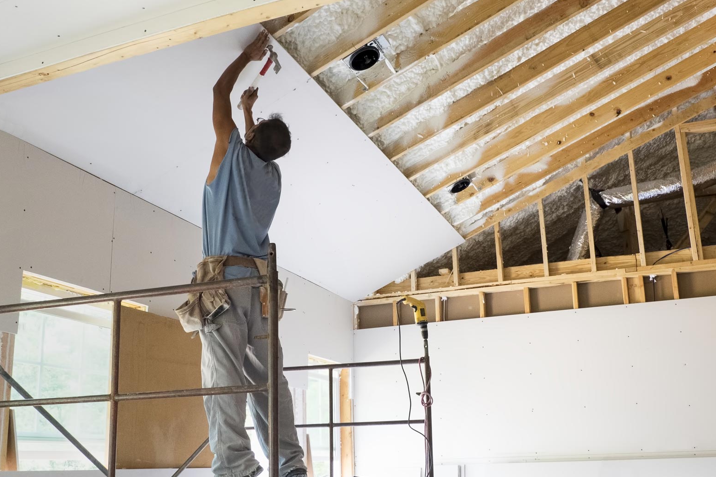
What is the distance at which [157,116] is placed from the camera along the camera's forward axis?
351 cm

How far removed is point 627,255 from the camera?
6467mm

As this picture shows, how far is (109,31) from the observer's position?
2.51 meters

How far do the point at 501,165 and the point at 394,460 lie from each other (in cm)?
282

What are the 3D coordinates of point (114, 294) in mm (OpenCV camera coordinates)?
(-845, 196, 2447)

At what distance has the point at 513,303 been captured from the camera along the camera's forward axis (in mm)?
6559

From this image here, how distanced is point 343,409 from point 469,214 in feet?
7.32

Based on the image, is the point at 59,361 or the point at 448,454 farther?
the point at 448,454

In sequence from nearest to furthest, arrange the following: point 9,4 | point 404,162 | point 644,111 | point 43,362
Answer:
point 9,4 → point 43,362 → point 404,162 → point 644,111

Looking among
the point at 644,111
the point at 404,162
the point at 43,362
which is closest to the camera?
the point at 43,362

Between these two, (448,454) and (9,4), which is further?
(448,454)

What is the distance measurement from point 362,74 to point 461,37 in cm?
61

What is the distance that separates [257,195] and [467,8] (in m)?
1.99

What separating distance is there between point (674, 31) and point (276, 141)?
3686 millimetres

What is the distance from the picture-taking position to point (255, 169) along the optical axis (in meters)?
2.73

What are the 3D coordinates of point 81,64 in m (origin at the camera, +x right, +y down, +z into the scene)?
(-1.02, -0.64, 2.59)

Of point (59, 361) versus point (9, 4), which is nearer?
point (9, 4)

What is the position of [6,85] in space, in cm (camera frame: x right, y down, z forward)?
(-136, -59, 272)

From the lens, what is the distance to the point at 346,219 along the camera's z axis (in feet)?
17.4

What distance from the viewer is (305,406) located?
600cm

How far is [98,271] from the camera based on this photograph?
3652 millimetres

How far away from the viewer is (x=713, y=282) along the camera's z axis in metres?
6.03

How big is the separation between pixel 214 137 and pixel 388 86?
3.73 ft
